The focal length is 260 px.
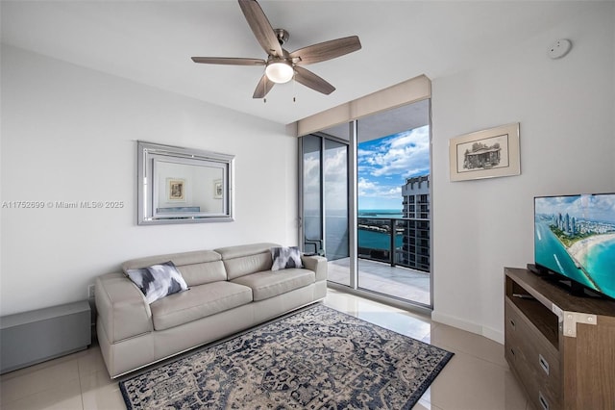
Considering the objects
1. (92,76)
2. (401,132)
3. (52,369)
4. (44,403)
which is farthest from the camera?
(401,132)

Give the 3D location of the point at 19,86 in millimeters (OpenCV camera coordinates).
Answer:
(-2525, -1041, 2270)

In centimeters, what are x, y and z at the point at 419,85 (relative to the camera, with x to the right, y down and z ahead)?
(131, -140, 302)

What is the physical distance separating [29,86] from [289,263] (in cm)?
312

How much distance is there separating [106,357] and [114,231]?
1259mm

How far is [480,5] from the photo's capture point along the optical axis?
6.00ft

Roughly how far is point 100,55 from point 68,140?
0.85 meters

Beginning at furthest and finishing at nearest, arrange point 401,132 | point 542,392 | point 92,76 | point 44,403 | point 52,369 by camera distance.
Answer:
point 401,132 → point 92,76 → point 52,369 → point 44,403 → point 542,392

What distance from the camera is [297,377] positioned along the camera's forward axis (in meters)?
1.92

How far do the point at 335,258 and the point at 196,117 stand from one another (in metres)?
3.03

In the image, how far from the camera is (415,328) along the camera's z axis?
8.83ft

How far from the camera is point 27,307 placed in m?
2.27

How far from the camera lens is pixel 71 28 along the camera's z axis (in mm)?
2041

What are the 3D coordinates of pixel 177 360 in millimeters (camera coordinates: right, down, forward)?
(-1090, 1299, 2166)

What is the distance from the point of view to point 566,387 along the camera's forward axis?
4.00 ft

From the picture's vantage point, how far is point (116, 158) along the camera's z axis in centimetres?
275

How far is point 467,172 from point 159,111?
11.4ft

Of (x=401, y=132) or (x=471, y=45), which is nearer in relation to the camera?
(x=471, y=45)

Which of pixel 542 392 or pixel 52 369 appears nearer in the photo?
pixel 542 392

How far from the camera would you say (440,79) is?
110 inches

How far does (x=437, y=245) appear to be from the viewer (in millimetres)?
2846

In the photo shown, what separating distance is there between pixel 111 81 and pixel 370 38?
265cm

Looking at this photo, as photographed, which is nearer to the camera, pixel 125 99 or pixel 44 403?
pixel 44 403
